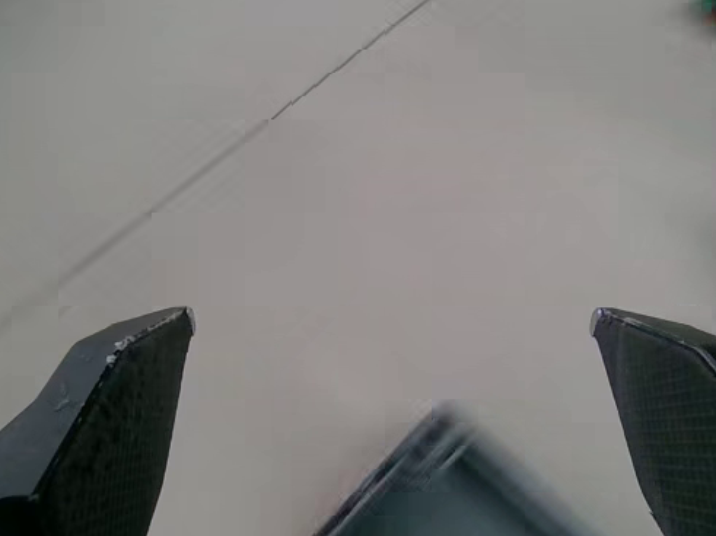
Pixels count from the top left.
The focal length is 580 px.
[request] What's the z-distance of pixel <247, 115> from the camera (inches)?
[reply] It's roughly 9.4 in from the lens.
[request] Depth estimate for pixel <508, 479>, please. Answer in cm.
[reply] It's roughly 15.1 cm from the lens.
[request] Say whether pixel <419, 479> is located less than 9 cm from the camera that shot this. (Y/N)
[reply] N
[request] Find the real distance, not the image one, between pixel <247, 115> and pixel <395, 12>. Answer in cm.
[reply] Around 8.6 cm.
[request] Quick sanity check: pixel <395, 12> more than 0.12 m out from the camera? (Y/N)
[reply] Y
